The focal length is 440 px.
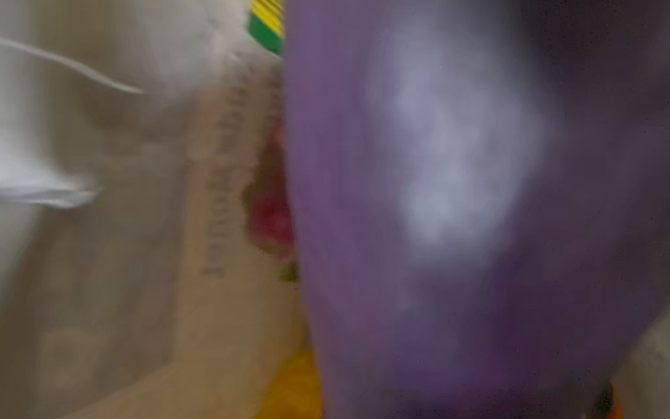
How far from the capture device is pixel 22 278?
0.144 m

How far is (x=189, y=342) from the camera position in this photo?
0.199 meters

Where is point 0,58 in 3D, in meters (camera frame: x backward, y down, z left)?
(-0.109, -0.030, 0.067)

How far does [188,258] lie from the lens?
18.9 centimetres

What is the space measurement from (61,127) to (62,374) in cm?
7.6

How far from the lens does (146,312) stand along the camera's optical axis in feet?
0.599

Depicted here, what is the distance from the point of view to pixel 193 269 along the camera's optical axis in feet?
0.630

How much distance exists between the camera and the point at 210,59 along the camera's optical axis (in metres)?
0.155

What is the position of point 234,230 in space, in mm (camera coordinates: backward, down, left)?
(-197, 8, 38)

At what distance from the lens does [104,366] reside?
0.174 meters

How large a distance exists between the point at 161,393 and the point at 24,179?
98 millimetres

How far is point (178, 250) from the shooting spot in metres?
0.185

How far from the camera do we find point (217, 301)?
20.3 cm

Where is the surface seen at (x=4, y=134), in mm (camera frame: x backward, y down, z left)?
(-119, -16, 72)
